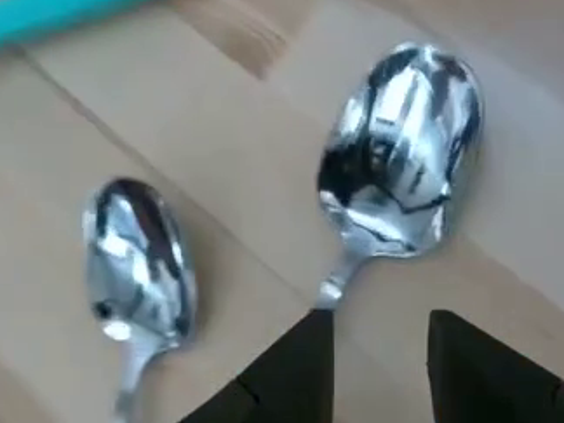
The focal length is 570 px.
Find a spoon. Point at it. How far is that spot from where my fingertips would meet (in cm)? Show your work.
Where the fingertips would meet: at (382, 333), depth ≈ 10.9 cm
Spoon: at (396, 164), depth ≈ 14.5 cm
Forward = object depth - fingertip depth = 14.5 - 10.9 = 3.6 cm
Right of the fingertips ≈ 0.7 cm
Down from the fingertips ≈ -3.7 cm
Distance = √(forward² + right² + down²) = √(3.6² + 0.7² + (-3.7)²) = 5.2 cm
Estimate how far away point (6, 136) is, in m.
0.210
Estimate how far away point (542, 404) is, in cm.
6.8
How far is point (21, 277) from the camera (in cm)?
20.6
